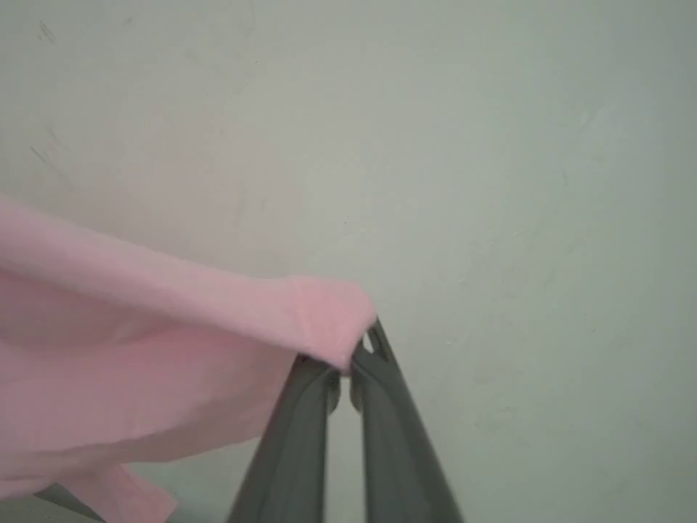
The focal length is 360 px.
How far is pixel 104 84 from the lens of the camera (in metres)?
0.246

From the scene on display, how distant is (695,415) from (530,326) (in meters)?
0.190

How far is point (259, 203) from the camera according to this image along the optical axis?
27.0cm

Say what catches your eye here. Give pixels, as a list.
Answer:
- garment [101, 342]

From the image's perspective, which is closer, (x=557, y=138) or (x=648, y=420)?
(x=557, y=138)

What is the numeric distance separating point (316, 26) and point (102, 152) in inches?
7.23

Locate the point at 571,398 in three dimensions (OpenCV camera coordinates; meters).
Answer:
(0.198, 0.122, 0.316)

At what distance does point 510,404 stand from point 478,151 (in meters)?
0.228

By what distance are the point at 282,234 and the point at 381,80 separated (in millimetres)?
130

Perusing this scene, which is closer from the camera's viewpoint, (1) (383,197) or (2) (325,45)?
(2) (325,45)

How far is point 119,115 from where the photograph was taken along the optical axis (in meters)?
0.254

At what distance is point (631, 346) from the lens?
0.288 m

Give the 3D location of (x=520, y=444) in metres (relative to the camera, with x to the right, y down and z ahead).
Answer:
(0.167, 0.177, 0.345)

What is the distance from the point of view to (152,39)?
23.2 cm

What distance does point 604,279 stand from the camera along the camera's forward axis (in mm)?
268

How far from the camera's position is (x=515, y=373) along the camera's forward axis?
31.1 centimetres

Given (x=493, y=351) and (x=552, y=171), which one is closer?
(x=552, y=171)

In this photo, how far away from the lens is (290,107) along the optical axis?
0.242 m
